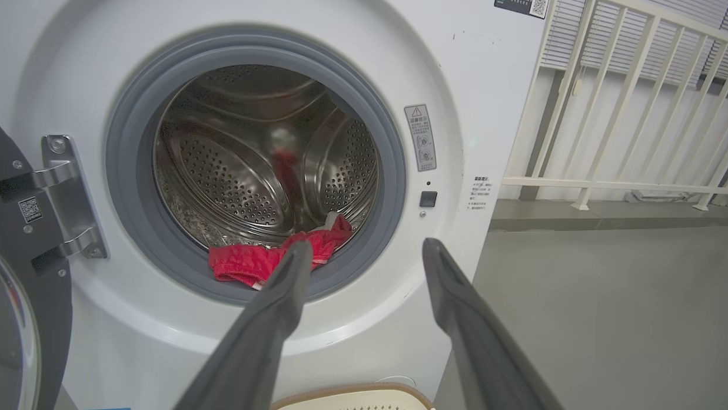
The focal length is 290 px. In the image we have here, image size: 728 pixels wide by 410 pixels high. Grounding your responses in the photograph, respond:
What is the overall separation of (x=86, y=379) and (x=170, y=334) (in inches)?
5.15

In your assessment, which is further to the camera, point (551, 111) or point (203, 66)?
point (551, 111)

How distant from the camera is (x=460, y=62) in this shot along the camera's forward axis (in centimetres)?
30.0

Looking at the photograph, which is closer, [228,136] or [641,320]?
[228,136]

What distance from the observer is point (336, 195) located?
72.9 cm

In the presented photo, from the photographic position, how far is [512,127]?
0.346 metres

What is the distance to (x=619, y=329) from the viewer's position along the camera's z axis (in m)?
0.815

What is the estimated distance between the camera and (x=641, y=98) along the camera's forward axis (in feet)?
4.567

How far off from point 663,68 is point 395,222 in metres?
1.822

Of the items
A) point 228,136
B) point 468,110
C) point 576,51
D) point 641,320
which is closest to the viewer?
point 468,110

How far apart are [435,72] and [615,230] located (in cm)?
171.9

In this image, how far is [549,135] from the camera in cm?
142.2

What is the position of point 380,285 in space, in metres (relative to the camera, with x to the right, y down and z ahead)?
(0.025, 0.120, 0.427)

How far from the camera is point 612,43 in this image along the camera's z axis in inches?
47.88

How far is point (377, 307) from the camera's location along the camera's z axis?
43.6 centimetres

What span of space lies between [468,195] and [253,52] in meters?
0.293

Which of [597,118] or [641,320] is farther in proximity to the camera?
[597,118]

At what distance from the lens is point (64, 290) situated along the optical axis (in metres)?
0.273

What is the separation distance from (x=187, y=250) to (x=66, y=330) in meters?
0.141

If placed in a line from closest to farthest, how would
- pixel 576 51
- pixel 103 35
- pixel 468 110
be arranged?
1. pixel 103 35
2. pixel 468 110
3. pixel 576 51

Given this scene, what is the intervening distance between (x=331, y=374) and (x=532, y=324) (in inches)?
25.49

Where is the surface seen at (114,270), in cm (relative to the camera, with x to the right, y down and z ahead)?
(-29.2, 7.7, 33.0)

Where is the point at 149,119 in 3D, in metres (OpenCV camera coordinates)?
(-0.209, -0.084, 0.275)
